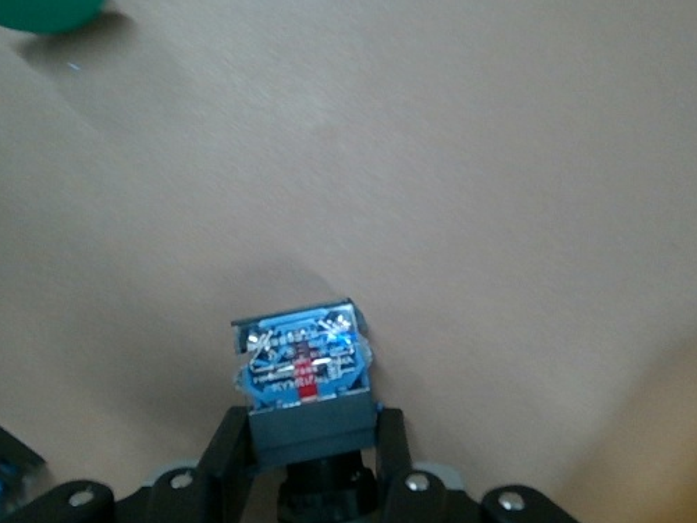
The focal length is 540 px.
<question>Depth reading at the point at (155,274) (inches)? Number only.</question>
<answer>6.6</answer>
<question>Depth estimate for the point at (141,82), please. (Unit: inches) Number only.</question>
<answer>6.7</answer>
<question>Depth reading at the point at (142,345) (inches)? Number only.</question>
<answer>6.6</answer>
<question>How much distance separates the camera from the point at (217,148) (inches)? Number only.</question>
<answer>6.7</answer>
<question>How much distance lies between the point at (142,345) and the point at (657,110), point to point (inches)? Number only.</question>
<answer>7.0</answer>
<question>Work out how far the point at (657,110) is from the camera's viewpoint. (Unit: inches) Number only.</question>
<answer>6.6</answer>
